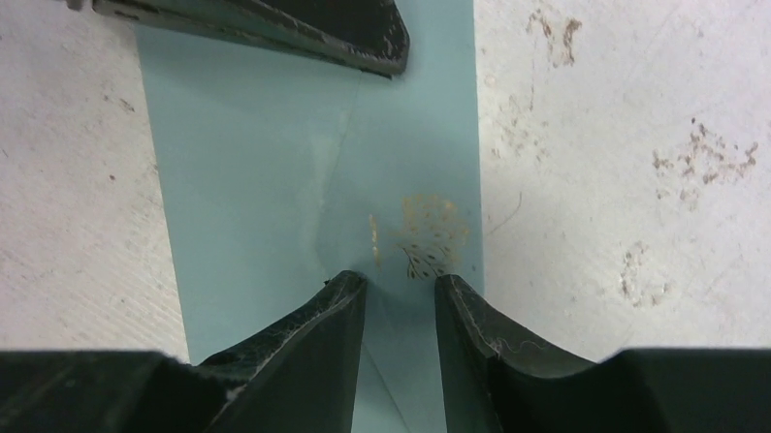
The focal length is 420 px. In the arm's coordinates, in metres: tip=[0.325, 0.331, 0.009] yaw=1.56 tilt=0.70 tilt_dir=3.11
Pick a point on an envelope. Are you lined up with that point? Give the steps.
Envelope: pixel (318, 155)
Spot straight below the gripper: (399, 279)
Offset right in the image ≈ -0.028 m
Offset up in the image ≈ 0.045 m
Image right, in the arm's axes = (cos(yaw), sin(yaw)) = (cos(1.56), sin(1.56)) = (0.011, 1.000)
Image up, in the arm's axes = (-sin(yaw), cos(yaw)) = (-1.000, 0.011)
Move = offset right × image right + offset up × image up = -0.028 × (0.011, 1.000) + 0.045 × (-1.000, 0.011) = (-0.045, -0.028) m
Target = tip + move = (0.325, 0.331) + (-0.045, -0.028) = (0.280, 0.303) m
Length of the move = √((-0.045)² + (-0.028)²) = 0.053 m
Lined up (within 0.02 m)? 0.053 ≥ 0.02, so no
